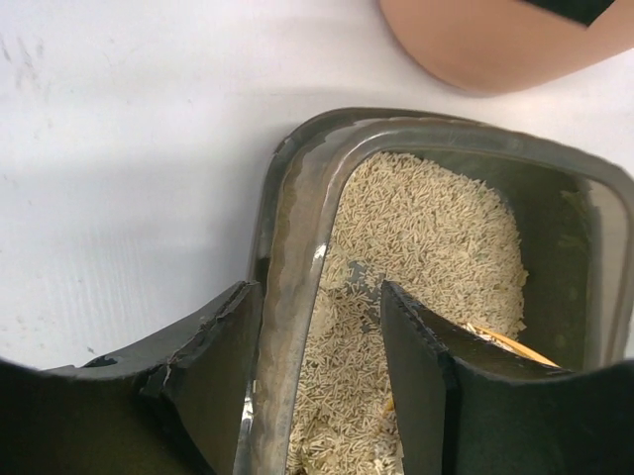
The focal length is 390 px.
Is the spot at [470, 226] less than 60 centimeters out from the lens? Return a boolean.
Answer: true
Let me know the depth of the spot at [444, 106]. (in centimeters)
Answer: Around 33.0 centimeters.
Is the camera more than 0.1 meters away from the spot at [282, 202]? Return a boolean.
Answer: true
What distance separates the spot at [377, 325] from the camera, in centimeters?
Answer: 30.0 centimeters or so.
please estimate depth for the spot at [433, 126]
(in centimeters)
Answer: 20.2 centimeters.
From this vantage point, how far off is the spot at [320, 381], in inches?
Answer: 11.4 inches.
